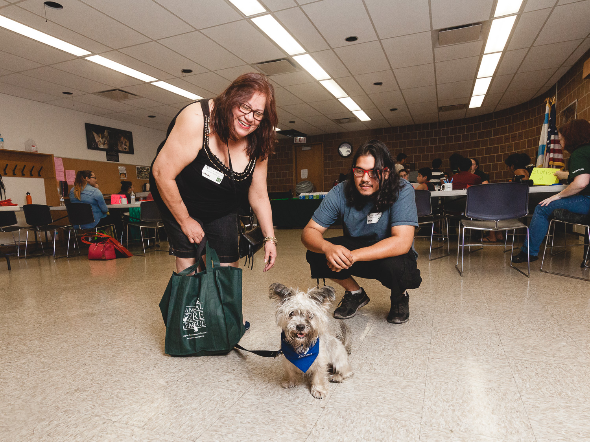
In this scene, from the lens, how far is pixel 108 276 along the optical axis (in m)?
3.47

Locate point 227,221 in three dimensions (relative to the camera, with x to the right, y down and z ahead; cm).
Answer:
(-35, 0, 168)

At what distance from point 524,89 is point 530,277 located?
572 cm

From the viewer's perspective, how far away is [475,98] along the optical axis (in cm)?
739

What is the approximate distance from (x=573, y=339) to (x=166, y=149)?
2.14m

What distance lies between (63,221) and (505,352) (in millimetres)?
7749

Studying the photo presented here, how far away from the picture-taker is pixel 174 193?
1.41 metres

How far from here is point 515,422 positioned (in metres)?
1.05

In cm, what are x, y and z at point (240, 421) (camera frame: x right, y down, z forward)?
(-18, 68, 111)

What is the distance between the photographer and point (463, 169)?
16.8 ft

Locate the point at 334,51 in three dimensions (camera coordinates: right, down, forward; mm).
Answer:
(580, -2489, 4801)

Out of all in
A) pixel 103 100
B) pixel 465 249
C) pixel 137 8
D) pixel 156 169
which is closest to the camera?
pixel 156 169

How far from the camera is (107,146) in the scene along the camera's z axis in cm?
809

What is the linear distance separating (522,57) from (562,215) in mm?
3449

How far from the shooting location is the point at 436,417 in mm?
1089

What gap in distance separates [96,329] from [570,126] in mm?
4139

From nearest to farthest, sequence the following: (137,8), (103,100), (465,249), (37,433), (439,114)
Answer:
(37,433)
(137,8)
(465,249)
(103,100)
(439,114)

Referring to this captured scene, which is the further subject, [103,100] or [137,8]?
[103,100]

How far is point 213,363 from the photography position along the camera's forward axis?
5.02 ft

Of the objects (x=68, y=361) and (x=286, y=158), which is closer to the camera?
(x=68, y=361)

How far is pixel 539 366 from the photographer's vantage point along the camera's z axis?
4.55 feet

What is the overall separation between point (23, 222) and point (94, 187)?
259cm

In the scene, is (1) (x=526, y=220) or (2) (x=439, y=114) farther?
(2) (x=439, y=114)
